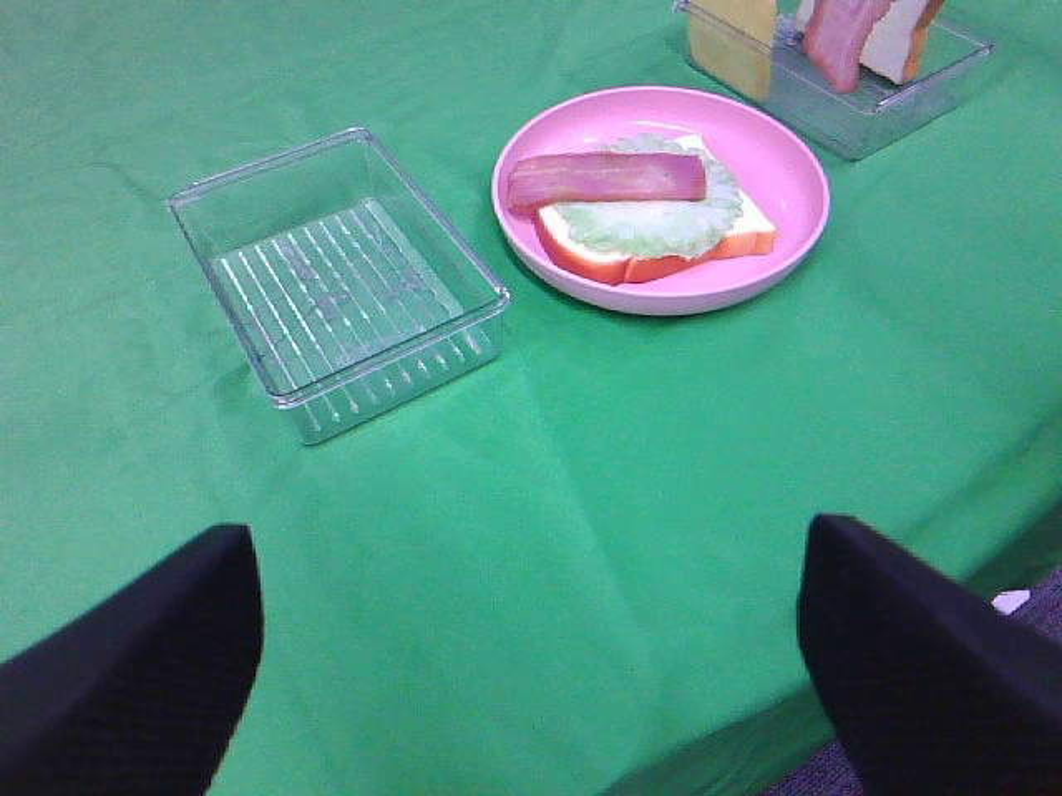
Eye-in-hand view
quick one: x, y, z of the reddish bacon strip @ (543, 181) from the camera in centimeters? axes x right, y up, z backward. Answer: (1.0, 11.7, -52.9)
